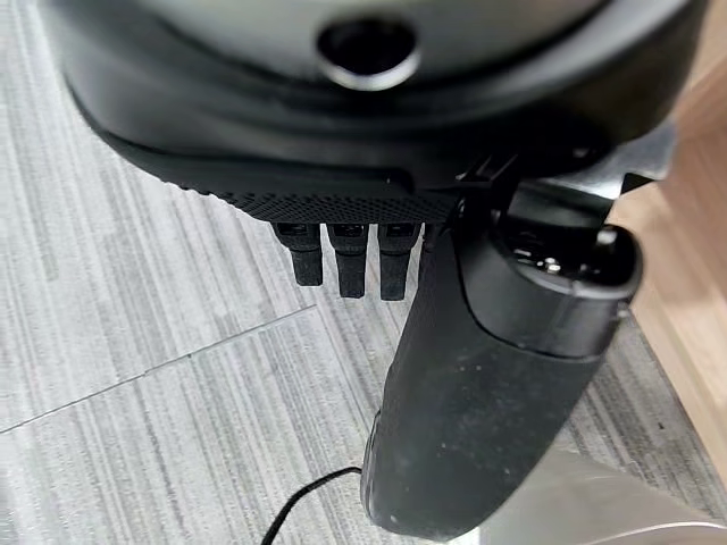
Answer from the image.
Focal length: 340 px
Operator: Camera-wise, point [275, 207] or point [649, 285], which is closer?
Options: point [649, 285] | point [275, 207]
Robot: point [275, 207]
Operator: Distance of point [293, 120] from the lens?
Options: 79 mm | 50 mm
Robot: 50 mm
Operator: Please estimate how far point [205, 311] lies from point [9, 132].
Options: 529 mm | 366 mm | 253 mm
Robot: 529 mm
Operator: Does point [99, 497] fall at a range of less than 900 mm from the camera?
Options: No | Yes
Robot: Yes
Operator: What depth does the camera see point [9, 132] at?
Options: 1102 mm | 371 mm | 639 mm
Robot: 639 mm
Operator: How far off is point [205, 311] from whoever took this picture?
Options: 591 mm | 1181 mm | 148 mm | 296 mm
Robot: 591 mm
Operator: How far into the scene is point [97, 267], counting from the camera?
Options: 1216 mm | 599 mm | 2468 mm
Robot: 599 mm
